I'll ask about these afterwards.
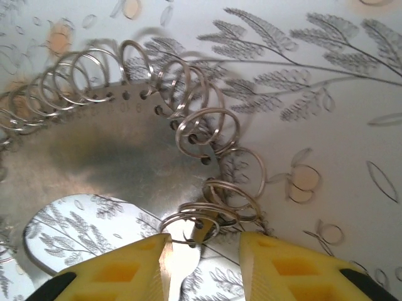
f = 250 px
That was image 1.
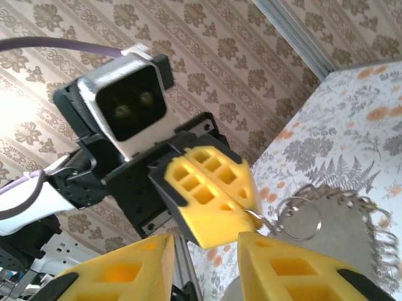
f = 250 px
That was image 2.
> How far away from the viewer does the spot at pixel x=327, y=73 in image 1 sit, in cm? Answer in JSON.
{"answer_cm": 7.7}
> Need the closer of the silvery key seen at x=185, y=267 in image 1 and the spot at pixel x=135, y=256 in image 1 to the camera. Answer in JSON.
{"answer": "spot at pixel x=135, y=256 in image 1"}
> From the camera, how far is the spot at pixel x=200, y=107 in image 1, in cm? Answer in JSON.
{"answer_cm": 9.6}
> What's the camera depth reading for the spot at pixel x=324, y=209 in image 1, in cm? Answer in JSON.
{"answer_cm": 8.1}
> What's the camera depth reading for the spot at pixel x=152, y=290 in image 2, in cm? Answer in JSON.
{"answer_cm": 6.0}
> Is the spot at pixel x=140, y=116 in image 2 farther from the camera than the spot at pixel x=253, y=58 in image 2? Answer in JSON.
{"answer": false}
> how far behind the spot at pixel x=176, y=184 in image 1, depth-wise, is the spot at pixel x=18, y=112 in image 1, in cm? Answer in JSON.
{"answer_cm": 4.4}
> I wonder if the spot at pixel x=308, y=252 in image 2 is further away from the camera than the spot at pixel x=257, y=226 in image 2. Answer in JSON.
{"answer": false}
